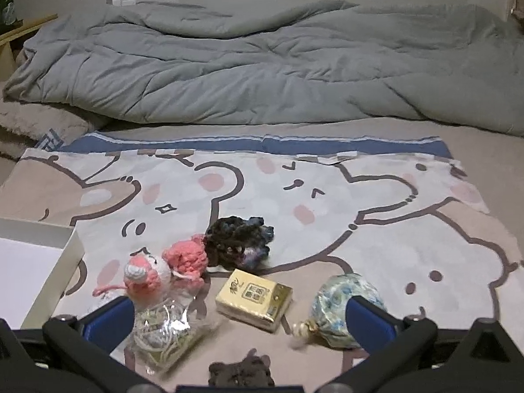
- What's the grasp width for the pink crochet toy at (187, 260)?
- Something like 46 mm.
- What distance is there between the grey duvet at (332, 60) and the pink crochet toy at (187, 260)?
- About 648 mm apart.
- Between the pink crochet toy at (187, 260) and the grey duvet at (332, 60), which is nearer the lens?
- The pink crochet toy, it seems.
